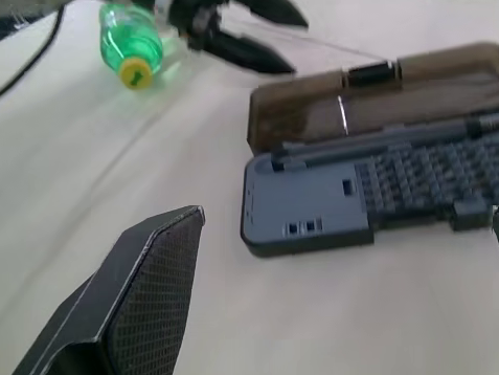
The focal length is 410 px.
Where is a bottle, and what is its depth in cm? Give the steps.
Position in the image: (132, 42)
Edges: (99, 46), (161, 46)
Size in pixels = 161 - 99 = 62 px
True size: about 6.2 cm
Distance from the camera = focal length * true size / size in pixels = 410 * 6.2 / 62 = 41.0 cm
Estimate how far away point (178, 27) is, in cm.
33.0
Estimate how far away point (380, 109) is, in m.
0.327
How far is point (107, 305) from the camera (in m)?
0.061
